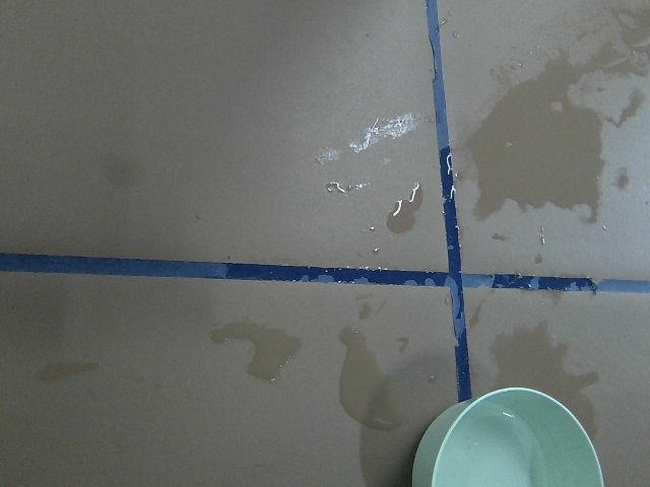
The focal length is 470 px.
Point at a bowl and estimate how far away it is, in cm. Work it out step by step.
Location: (513, 436)
Edge pixels: (424, 437), (587, 437)
Size in the image = 587 - 424 = 163 px
True size ~ 10.2 cm
Distance = focal length * true size / size in the image = 470 * 10.2 / 163 = 29.4 cm
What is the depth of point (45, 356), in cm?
24.9
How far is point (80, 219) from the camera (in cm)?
26.9
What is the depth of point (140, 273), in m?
0.272
